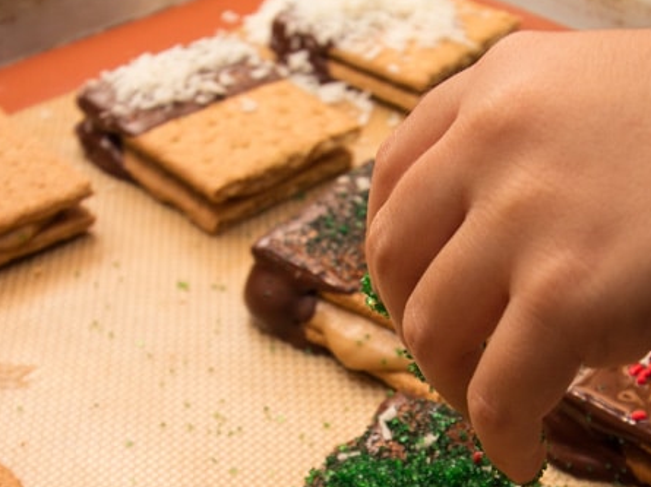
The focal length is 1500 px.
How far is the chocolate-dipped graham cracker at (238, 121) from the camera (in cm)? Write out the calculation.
Edges: (107, 71), (316, 186)
True span ≈ 6.7 cm
Apparent span = √((316 − 107)² + (186 − 71)²) = 239 px
Depth = focal length × true span ÷ apparent span = 1500 × 6.7 ÷ 239 = 42.1 cm
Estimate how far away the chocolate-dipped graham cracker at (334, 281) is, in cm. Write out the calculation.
Edges: (368, 162), (430, 398)
True span ≈ 6.1 cm
Apparent span = √((430 − 368)² + (398 − 162)²) = 244 px
Depth = focal length × true span ÷ apparent span = 1500 × 6.1 ÷ 244 = 37.5 cm
